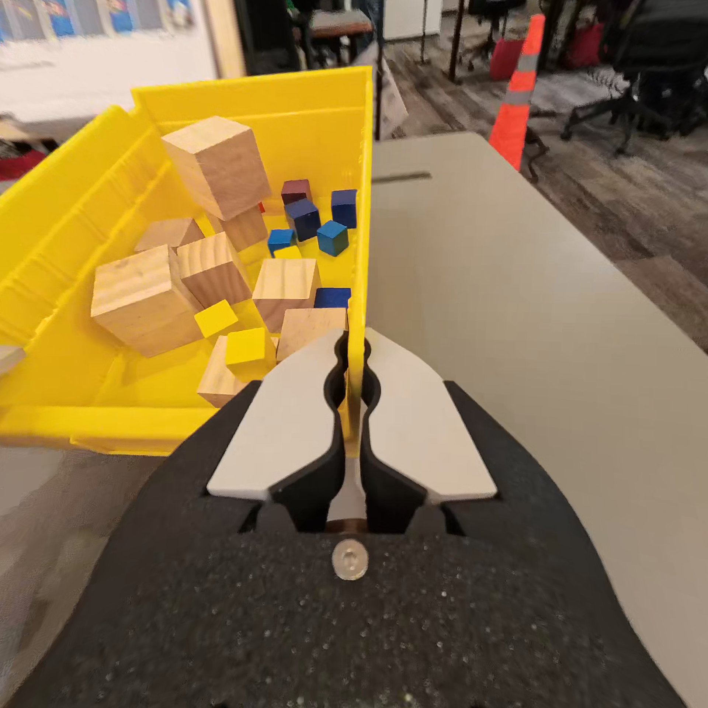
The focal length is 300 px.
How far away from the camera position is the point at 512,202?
41.4 centimetres

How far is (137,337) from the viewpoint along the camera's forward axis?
20.7 cm

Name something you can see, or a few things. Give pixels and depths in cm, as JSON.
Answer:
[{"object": "grey table", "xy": [498, 306], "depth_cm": 29.6}, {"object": "orange traffic cone", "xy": [517, 88], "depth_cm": 138.5}]

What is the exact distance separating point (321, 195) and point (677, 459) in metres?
0.370

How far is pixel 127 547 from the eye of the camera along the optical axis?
5.4 centimetres

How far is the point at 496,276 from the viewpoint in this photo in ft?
1.060

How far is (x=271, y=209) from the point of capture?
322 millimetres

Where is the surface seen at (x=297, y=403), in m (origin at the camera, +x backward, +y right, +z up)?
(-0.085, -0.016, -0.014)

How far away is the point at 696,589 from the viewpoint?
0.160 metres

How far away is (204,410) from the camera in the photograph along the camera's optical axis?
144 mm

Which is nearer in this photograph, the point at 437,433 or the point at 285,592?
the point at 285,592

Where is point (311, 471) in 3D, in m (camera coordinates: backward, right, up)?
(-0.067, -0.010, -0.027)

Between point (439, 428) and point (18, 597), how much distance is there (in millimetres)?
274

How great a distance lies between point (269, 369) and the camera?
0.518 ft

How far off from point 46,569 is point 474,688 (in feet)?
0.884

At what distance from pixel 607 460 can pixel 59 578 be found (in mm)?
358

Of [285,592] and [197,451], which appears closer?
[285,592]

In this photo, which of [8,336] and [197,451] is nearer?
[197,451]
